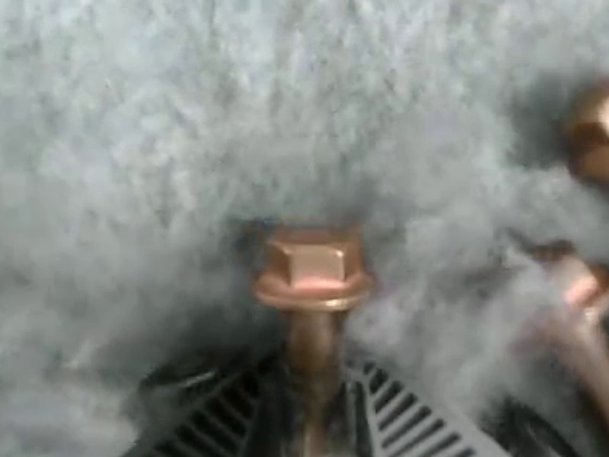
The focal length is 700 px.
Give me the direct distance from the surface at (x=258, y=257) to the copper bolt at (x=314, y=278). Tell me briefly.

Roughly 0.018 metres.

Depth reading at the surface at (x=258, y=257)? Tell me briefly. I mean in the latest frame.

That's 0.126 metres.

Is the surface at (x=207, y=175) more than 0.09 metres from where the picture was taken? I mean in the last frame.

Yep.

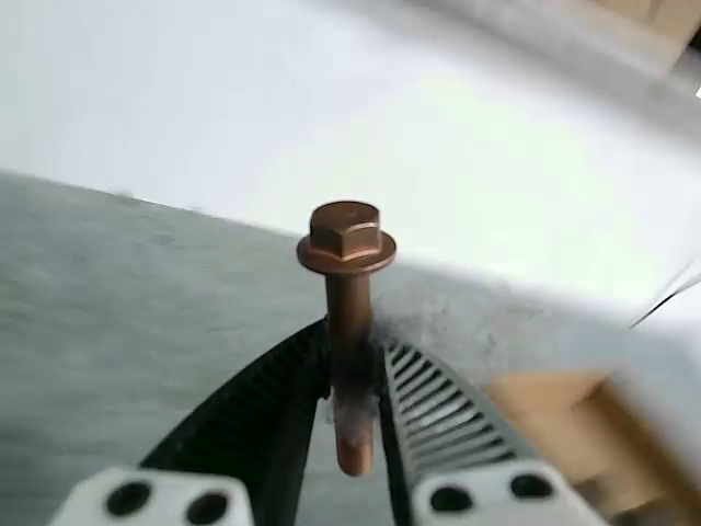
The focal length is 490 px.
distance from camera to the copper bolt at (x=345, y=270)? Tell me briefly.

Maybe 0.103 metres.

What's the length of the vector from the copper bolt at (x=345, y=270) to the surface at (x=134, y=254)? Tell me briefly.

It comes to 0.313 metres.

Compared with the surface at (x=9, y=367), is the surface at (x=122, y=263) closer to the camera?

Nope.

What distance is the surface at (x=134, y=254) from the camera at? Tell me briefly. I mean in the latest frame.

Its depth is about 0.372 metres.

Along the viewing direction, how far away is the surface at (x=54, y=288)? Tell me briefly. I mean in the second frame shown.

The surface at (x=54, y=288) sits about 0.309 metres away.

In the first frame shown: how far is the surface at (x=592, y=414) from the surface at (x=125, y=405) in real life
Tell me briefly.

About 0.087 metres.

